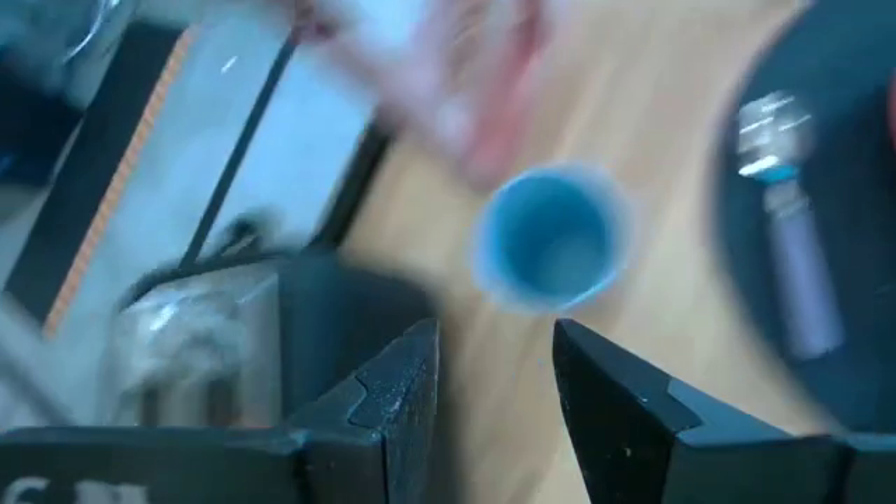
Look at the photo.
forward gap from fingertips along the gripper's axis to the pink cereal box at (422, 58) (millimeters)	177
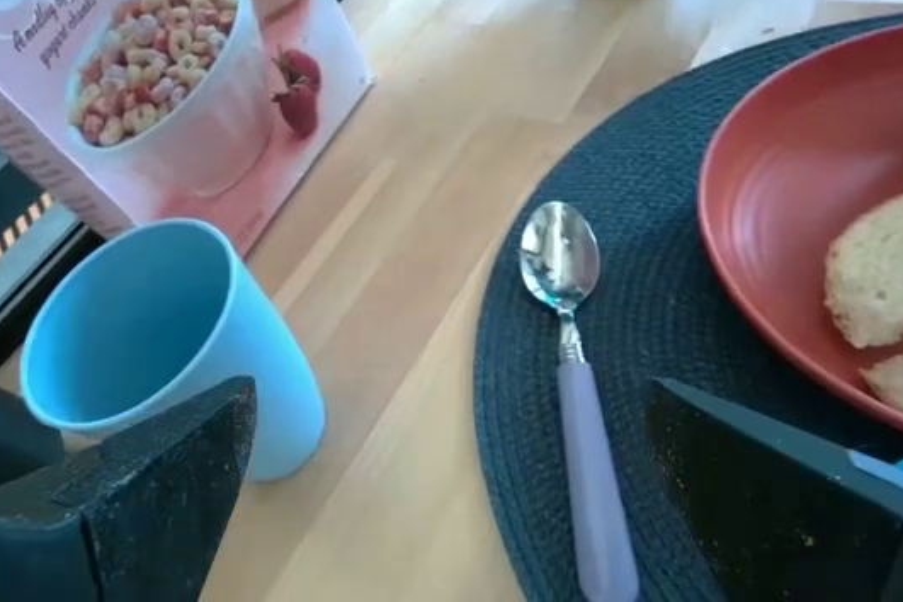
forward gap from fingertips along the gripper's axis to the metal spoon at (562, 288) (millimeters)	129
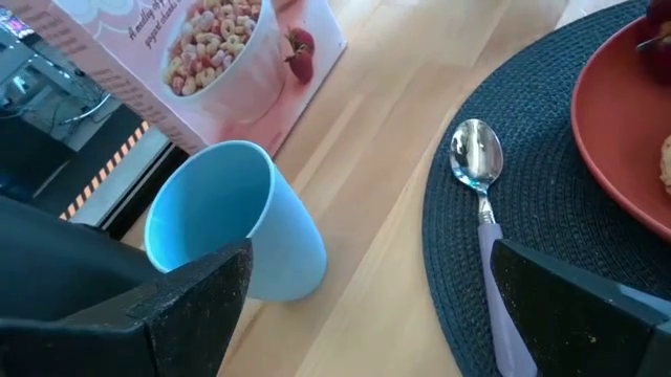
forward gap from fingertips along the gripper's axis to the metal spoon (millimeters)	126
